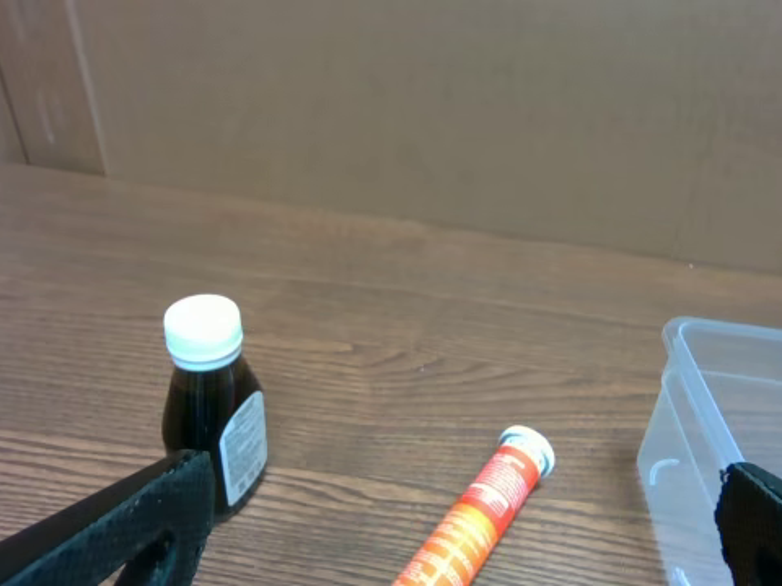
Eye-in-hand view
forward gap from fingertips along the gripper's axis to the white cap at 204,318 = 11.9 cm
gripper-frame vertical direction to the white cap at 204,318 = Down
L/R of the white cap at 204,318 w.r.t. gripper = Left
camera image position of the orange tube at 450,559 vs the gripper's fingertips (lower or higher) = Lower
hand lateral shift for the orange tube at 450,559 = 0.6 cm to the left
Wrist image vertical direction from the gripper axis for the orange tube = Down
